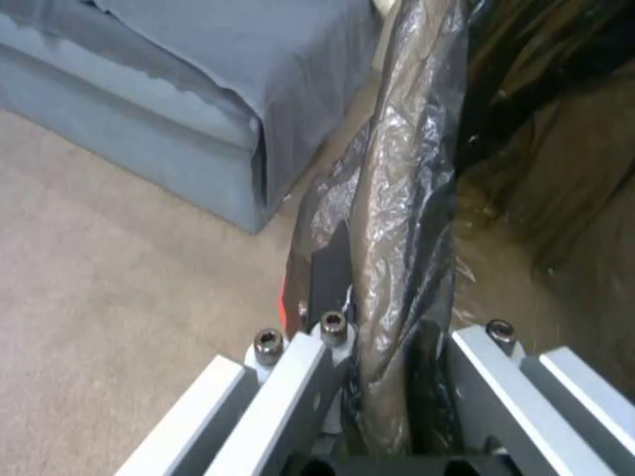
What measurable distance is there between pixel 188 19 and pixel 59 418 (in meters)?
0.509

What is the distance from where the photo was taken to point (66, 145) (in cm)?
80.0

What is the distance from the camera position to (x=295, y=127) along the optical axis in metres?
0.564

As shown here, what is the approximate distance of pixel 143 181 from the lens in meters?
0.746

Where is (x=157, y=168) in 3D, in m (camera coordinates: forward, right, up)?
(0.699, -0.346, 0.121)

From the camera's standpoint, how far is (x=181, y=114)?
550 millimetres

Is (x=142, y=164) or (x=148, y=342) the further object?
(x=142, y=164)

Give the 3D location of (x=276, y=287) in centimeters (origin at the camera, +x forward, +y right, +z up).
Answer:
(61.4, -7.9, -6.2)

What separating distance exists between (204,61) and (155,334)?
0.338 metres

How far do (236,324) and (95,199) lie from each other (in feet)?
1.360

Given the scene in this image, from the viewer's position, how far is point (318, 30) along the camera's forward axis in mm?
600

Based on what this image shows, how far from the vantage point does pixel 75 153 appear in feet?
2.579

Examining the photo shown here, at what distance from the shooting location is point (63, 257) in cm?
61.1

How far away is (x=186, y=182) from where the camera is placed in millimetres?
674

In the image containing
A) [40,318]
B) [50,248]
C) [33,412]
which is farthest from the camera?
[50,248]

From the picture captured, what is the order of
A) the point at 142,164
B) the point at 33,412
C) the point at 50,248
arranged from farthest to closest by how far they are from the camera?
the point at 142,164 → the point at 50,248 → the point at 33,412

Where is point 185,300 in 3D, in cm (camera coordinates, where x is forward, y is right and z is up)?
(58.0, -23.7, -7.6)

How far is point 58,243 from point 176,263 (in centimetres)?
23.7

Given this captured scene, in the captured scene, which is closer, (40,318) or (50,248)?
(40,318)

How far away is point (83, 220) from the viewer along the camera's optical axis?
66.7 centimetres

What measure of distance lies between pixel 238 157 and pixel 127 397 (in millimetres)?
327

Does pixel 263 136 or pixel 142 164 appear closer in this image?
pixel 263 136

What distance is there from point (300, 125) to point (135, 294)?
14.59 inches
